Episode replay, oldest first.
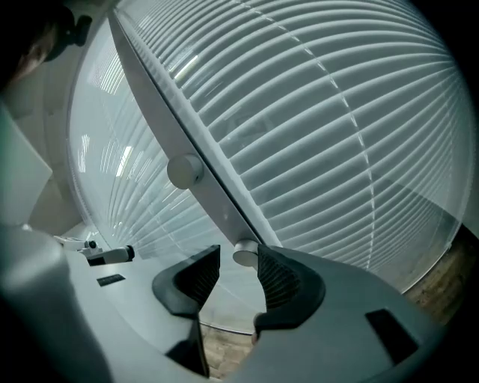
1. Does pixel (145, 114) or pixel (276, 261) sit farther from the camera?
Pixel (145, 114)
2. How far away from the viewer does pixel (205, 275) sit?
7.7 cm
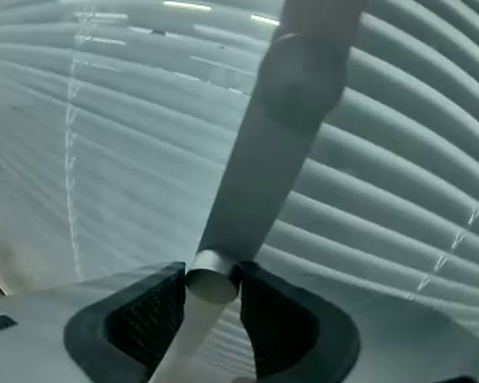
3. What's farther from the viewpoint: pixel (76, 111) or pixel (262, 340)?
Pixel (76, 111)
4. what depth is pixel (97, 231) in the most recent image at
18.5 cm
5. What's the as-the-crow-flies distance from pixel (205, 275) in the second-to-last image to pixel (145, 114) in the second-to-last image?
19.0 cm
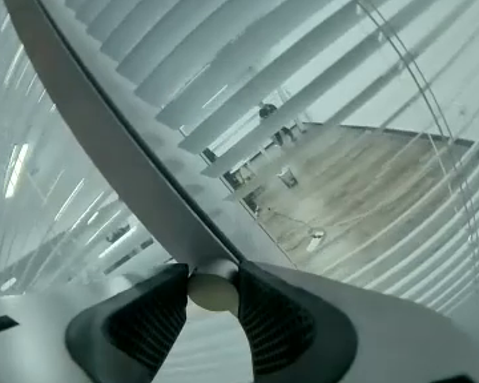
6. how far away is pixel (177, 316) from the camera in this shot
9.5 cm
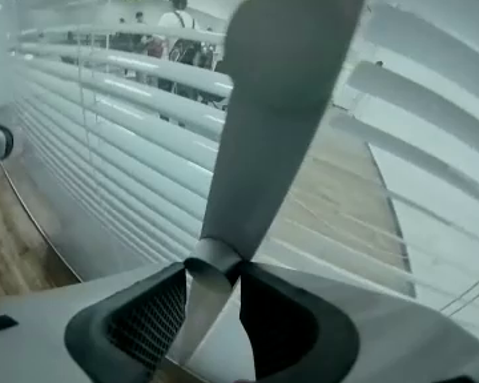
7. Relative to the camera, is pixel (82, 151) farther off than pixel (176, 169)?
Yes
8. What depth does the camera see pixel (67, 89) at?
14.6 cm
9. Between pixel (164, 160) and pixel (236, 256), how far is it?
7.9 cm
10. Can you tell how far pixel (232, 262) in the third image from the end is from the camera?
11.3 cm
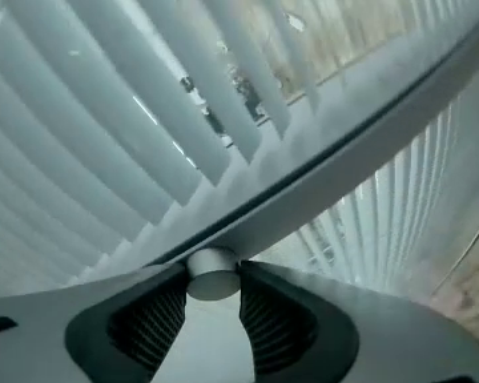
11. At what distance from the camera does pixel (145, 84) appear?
8.4 cm
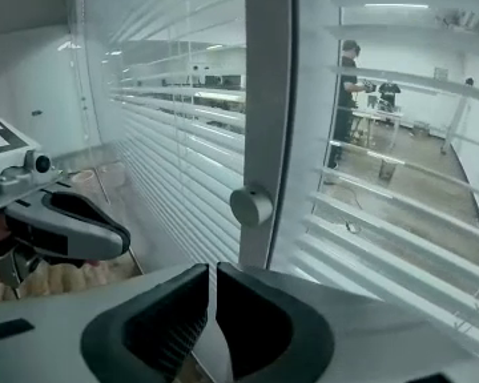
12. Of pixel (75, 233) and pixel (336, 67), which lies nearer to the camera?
Pixel (336, 67)
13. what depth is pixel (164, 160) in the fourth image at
13.2 cm
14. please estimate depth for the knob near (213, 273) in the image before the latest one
10.6 cm
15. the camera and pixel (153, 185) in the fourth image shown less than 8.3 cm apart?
No
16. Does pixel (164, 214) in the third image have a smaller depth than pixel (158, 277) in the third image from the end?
No
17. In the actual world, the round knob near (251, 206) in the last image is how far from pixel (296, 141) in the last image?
5.8 cm
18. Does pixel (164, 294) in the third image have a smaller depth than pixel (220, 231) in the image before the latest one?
Yes
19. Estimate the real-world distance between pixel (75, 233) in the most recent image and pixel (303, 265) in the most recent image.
18.9 cm
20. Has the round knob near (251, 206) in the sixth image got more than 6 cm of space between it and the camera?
Yes
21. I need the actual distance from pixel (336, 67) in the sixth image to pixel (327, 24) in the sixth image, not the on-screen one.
2.5 cm
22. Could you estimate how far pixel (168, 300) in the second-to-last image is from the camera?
9.4 cm
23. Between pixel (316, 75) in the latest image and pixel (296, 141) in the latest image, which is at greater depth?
Pixel (296, 141) in the latest image
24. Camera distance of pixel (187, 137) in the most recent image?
25.7 cm
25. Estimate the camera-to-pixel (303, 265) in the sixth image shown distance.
17.5 cm
